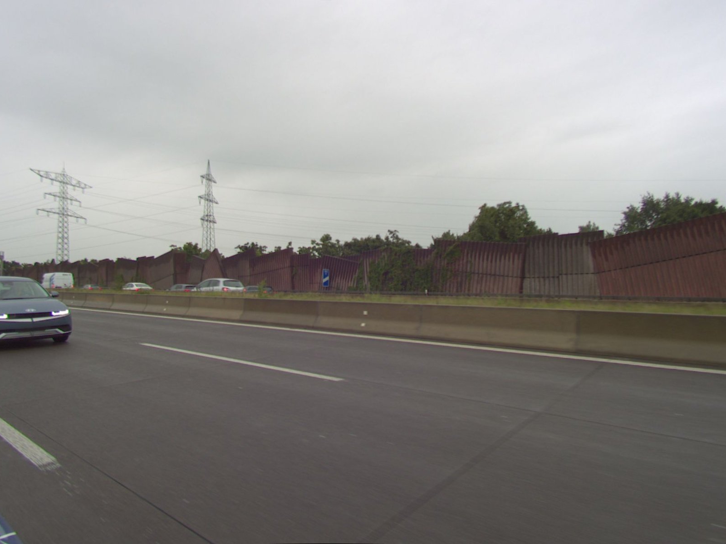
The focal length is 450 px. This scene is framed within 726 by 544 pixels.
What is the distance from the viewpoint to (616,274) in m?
27.8

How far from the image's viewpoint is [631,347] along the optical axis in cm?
864

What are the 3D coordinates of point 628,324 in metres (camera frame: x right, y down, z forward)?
(4.88, 0.94, 8.76)

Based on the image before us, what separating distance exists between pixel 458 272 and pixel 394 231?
580 inches

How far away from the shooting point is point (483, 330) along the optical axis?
33.9 feet

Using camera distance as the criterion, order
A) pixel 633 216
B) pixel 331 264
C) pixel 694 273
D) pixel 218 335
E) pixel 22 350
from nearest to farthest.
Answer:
pixel 22 350 → pixel 218 335 → pixel 694 273 → pixel 331 264 → pixel 633 216

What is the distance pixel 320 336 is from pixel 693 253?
934 inches

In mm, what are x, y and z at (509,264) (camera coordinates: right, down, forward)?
(9840, -503, 31478)

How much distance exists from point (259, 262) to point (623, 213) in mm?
60047

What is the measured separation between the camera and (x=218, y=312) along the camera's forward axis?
53.5ft

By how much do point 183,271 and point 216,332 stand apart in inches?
1889

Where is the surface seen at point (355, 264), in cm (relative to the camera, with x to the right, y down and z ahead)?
(-74, -63, 3944)

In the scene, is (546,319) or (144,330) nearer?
(546,319)

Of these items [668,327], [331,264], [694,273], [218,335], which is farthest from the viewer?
[331,264]

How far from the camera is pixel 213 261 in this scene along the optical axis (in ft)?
171

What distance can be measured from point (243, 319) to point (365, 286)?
77.9 ft

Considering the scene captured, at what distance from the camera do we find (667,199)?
226 feet

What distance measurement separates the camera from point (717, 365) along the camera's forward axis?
779 centimetres

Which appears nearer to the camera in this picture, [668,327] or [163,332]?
[668,327]

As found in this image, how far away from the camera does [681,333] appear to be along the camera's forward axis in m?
8.28

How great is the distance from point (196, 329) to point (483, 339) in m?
8.04

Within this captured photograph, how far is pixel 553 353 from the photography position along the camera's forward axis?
9.30 meters

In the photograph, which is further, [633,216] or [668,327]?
[633,216]
